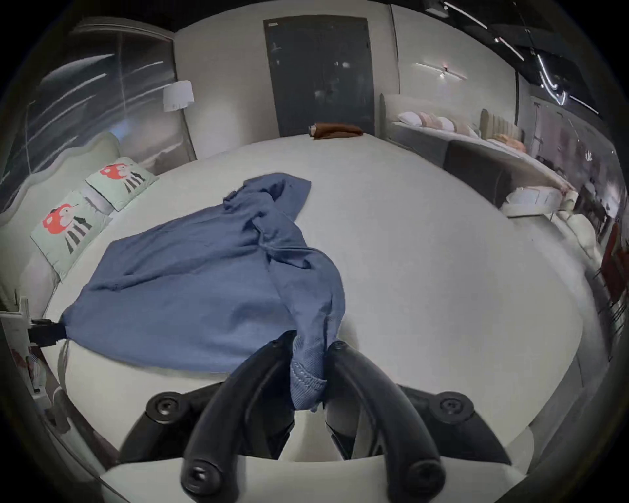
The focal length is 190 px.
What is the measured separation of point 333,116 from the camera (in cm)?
226.8

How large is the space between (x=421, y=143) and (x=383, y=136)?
104.2 cm

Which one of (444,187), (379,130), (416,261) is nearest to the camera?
(416,261)

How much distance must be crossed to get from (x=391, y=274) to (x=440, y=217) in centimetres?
17.0

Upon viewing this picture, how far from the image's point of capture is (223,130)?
2.12m

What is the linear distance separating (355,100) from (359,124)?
1.296 ft

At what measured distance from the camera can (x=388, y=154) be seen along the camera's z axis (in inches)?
22.02

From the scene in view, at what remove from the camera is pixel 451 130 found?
1.82 m

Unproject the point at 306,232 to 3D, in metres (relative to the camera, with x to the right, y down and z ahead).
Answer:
(-0.011, -0.027, 0.259)

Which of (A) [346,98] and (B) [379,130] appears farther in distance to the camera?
(B) [379,130]

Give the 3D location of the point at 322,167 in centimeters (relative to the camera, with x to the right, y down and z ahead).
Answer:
(2.1, -23.4, 47.7)

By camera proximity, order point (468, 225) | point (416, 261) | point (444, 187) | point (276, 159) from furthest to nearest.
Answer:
point (276, 159) → point (444, 187) → point (468, 225) → point (416, 261)

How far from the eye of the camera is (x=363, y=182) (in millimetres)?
376

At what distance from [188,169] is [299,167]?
819 mm

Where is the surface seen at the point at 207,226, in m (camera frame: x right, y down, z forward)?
(-0.181, -0.045, 0.281)

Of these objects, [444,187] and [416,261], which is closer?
[416,261]

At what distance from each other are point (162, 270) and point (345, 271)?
0.838 ft

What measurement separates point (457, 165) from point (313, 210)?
1.61 m

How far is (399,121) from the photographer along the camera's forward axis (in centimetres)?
208.2

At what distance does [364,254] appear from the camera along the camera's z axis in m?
0.22

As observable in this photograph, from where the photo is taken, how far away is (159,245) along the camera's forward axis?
26.9 cm

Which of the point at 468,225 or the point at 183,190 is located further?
the point at 183,190

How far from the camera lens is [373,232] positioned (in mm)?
248
